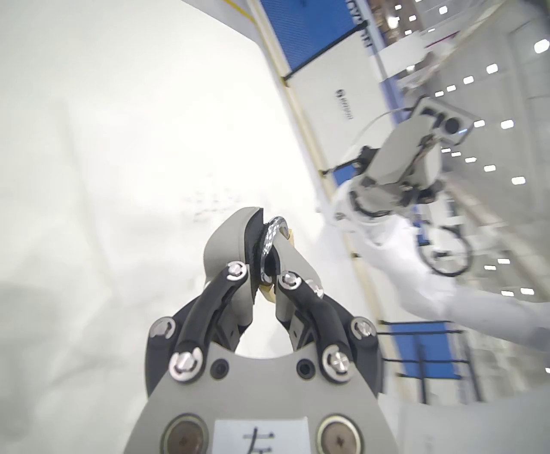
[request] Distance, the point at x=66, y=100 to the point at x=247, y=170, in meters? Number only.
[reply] 0.262
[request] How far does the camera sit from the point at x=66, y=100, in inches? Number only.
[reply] 6.8
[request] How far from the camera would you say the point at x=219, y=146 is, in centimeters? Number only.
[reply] 33.7
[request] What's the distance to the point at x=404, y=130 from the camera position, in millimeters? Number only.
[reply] 166
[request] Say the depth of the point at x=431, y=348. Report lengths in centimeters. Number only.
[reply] 316.9
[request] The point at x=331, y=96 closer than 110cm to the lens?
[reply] no
